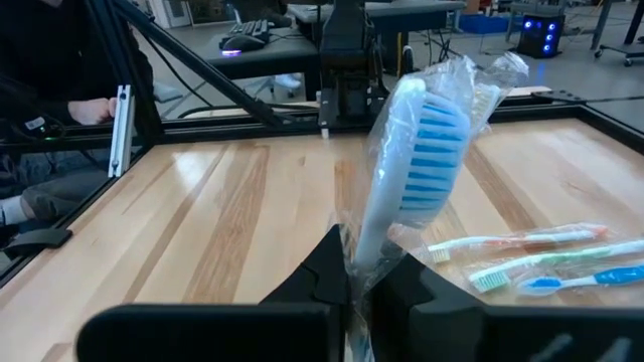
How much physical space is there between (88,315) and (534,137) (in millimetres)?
579

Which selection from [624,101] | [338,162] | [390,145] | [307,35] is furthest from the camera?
[624,101]

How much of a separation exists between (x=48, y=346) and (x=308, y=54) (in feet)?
2.589

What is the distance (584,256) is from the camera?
0.277m

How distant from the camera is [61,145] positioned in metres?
0.570

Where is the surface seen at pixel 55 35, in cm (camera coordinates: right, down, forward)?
(-75.5, -41.5, 91.6)

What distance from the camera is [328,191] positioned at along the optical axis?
15.74 inches

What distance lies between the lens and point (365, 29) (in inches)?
18.24

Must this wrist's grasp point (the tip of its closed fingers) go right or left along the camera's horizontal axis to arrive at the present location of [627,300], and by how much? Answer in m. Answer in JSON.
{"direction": "right", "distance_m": 0.218}

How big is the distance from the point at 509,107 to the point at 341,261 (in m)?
0.570

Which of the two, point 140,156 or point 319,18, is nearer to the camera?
point 140,156

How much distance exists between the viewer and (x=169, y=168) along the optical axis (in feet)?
1.591

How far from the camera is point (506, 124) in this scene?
1.736 ft

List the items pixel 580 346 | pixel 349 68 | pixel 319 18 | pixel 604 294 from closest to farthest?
pixel 580 346 < pixel 604 294 < pixel 349 68 < pixel 319 18

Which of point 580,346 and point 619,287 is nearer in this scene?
point 580,346

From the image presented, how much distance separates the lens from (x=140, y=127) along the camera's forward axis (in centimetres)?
54.4

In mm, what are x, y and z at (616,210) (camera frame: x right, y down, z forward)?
(300, 29, 329)

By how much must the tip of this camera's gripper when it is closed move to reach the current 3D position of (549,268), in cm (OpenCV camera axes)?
(18.1, 5.5, 16.2)

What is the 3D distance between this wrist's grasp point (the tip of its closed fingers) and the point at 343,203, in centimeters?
26.8

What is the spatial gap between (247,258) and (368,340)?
249 mm

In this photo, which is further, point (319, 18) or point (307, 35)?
point (307, 35)

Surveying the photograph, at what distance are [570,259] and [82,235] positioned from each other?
489mm

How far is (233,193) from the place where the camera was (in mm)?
414

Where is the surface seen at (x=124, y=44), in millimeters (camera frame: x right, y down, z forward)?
(-294, -204, 480)

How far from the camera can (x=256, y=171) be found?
459 mm

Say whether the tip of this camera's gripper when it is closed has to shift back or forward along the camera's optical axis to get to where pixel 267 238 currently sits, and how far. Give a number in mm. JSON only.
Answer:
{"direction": "forward", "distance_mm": 226}

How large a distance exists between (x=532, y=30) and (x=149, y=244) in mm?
4986
